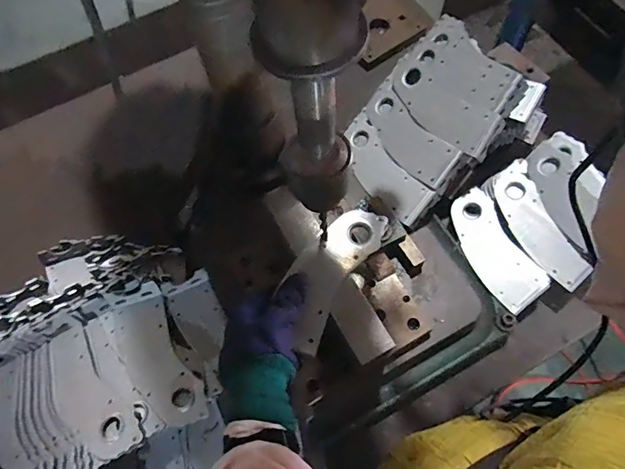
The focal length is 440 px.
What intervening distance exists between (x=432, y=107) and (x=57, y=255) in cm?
57.3

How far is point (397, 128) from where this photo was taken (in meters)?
0.64

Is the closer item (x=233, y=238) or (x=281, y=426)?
(x=281, y=426)

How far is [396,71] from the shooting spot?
25.95 inches

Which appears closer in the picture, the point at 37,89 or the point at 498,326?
the point at 498,326

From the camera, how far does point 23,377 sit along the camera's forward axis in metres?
0.46

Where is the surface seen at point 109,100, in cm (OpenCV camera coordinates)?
(-39.1, -25.8, 83.7)

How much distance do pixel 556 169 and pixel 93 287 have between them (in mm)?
653

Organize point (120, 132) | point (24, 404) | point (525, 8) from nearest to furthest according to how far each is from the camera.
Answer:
point (24, 404) → point (120, 132) → point (525, 8)

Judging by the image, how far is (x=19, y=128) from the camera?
757mm

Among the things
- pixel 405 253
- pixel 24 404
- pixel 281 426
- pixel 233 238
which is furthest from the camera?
pixel 233 238

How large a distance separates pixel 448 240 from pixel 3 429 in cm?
55.9

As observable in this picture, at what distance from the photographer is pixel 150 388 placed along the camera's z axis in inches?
19.15

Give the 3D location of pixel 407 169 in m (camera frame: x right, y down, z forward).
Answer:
(0.134, -0.091, 0.614)

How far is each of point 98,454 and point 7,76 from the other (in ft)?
3.75

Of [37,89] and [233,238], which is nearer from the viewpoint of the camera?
[233,238]

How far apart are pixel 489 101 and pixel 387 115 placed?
0.14m

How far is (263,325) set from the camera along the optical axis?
0.40 m

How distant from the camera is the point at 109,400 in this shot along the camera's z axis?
1.551 ft

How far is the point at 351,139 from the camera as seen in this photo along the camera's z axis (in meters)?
0.66

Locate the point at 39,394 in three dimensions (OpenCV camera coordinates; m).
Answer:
(-0.287, 0.169, 0.458)

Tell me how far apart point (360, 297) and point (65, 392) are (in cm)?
33.4

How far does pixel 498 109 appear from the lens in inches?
22.36
